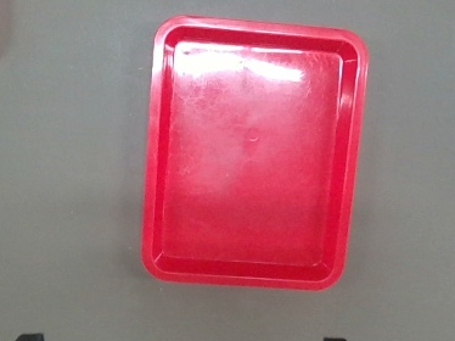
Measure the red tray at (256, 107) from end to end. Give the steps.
True span: about 33.0 cm
Opposite edges: (242, 285), (263, 23)
Apparent span = sqrt((263 - 242)^2 + (285 - 23)^2) = 263 px
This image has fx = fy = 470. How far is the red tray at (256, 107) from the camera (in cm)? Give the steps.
Depth = focal length * true span / apparent span = 470 * 33.0 / 263 = 59.0 cm
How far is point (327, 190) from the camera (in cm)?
62.6
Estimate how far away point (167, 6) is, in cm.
59.2
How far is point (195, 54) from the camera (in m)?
0.60
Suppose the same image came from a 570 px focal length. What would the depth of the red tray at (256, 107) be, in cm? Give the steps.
Depth = focal length * true span / apparent span = 570 * 33.0 / 263 = 71.5 cm
